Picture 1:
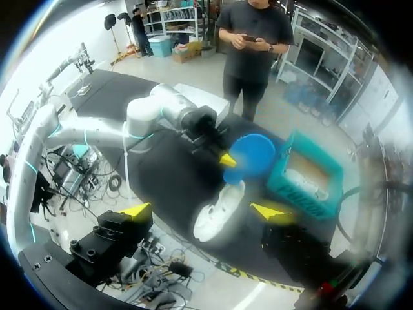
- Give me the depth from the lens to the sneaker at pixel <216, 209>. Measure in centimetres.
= 45.7
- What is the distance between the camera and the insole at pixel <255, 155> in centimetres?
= 25.9
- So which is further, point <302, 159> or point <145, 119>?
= point <302, 159>
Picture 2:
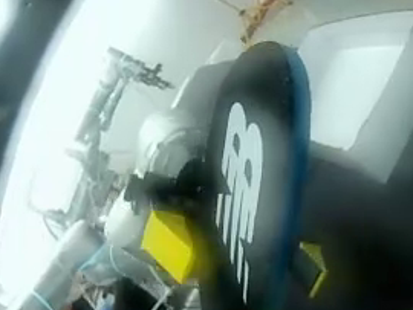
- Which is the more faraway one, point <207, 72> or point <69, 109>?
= point <69, 109>
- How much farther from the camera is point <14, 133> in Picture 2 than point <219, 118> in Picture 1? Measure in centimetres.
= 351.1
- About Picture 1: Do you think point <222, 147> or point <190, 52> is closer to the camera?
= point <222, 147>
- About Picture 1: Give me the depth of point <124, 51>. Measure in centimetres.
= 311.2
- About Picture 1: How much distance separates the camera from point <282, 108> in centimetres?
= 189.7
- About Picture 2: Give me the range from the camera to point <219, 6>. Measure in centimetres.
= 447.4
